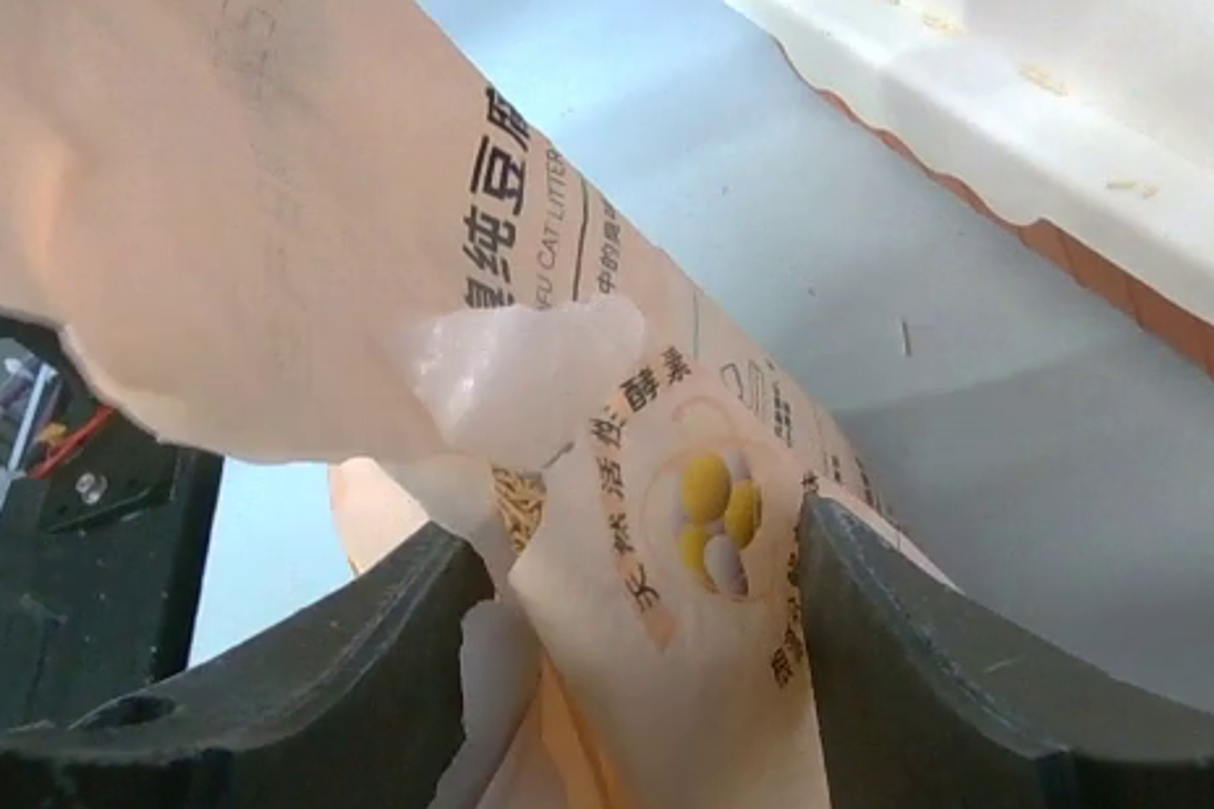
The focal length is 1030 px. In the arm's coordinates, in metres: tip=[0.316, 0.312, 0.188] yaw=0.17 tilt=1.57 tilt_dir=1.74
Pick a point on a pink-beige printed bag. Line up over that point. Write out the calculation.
Pink-beige printed bag: at (668, 477)
Spot straight below the gripper: (644, 517)
Gap right in the picture ≈ 0.007 m
Gap up in the picture ≈ -0.001 m
Picture right, in the arm's axes = (cos(yaw), sin(yaw)) = (cos(0.17), sin(0.17)) = (0.986, 0.169)
Picture up, in the arm's axes = (-sin(yaw), cos(yaw)) = (-0.169, 0.986)
Move = gap right × picture right + gap up × picture up = 0.007 × (0.986, 0.169) + (-0.001) × (-0.169, 0.986) = (0.007, 0.000) m
New position = tip + move = (0.316, 0.312) + (0.007, 0.000) = (0.323, 0.312) m
Length of the move = √(0.007² + 0.000²) = 0.007 m
Already lined up (within 0.02 m)? 0.007 < 0.02, so yes
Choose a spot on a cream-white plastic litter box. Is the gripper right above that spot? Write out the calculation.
Cream-white plastic litter box: at (1113, 58)
Spot straight below the gripper: (644, 517)
Gap right in the picture ≈ 0.098 m
Gap up in the picture ≈ 0.122 m
Picture right, in the arm's axes = (cos(yaw), sin(yaw)) = (cos(0.17), sin(0.17)) = (0.986, 0.169)
Picture up, in the arm's axes = (-sin(yaw), cos(yaw)) = (-0.169, 0.986)
Move = gap right × picture right + gap up × picture up = 0.098 × (0.986, 0.169) + 0.122 × (-0.169, 0.986) = (0.076, 0.137) m
New position = tip + move = (0.316, 0.312) + (0.076, 0.137) = (0.392, 0.449) m
Length of the move = √(0.076² + 0.137²) = 0.157 m
Lined up (within 0.02 m)? 0.157 ≥ 0.02, so no
